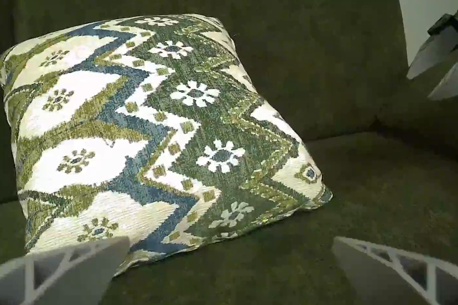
To push the plain dark green cushion at <319, 34> out of the shot without it ever being centred, should the camera turn right or left?
=> left
To set a cup down right next to the pillow at <146, 137>, which side of the image should it go on, left or right?
=> left
